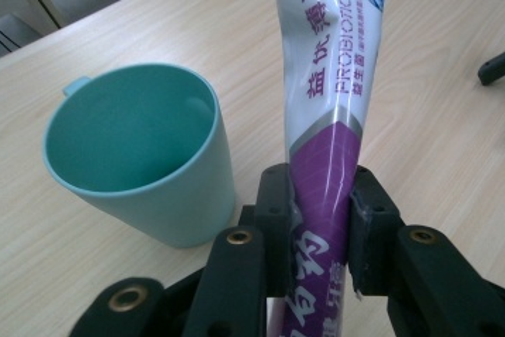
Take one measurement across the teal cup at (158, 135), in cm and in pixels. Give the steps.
Real size ≈ 8.4 cm
Edge pixels: (115, 216), (192, 72)
Apparent size = sqrt((192 - 115)^2 + (216 - 72)^2) = 163 px
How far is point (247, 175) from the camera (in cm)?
25.1
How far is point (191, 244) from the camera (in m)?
0.213
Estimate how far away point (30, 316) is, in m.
0.198
